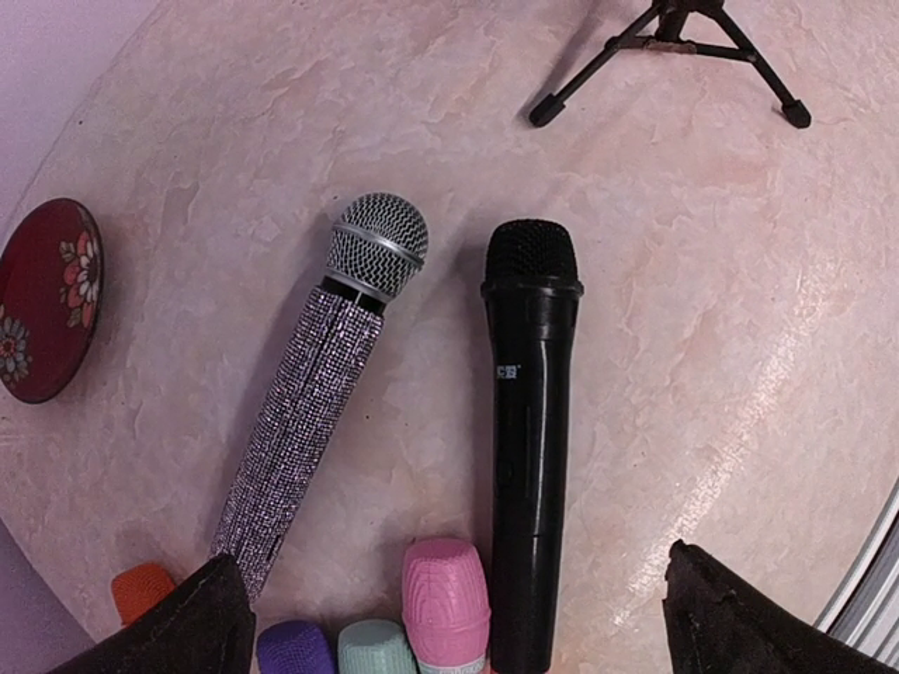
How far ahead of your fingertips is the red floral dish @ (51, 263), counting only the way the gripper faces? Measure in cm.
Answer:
about 23.5 cm
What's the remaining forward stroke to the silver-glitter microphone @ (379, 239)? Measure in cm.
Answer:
about 16.2 cm
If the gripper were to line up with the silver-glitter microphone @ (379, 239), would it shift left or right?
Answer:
left
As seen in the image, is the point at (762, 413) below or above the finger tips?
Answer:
above
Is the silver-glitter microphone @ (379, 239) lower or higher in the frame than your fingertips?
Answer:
higher
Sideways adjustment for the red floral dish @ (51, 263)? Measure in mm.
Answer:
left 316 mm
